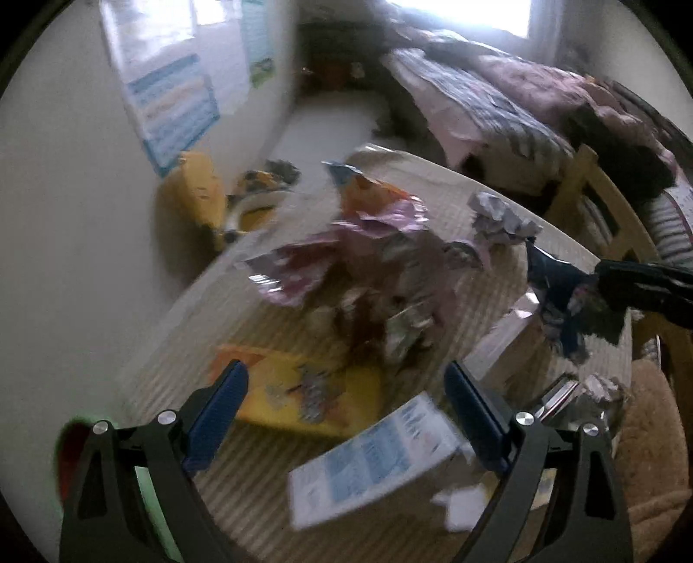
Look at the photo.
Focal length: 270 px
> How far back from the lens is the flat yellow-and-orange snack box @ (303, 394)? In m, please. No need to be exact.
0.18 metres
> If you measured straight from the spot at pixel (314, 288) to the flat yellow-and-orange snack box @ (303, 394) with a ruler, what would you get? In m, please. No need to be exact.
0.11 metres
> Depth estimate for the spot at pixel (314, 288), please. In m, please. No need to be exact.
0.26 metres
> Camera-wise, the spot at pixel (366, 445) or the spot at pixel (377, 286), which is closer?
the spot at pixel (366, 445)
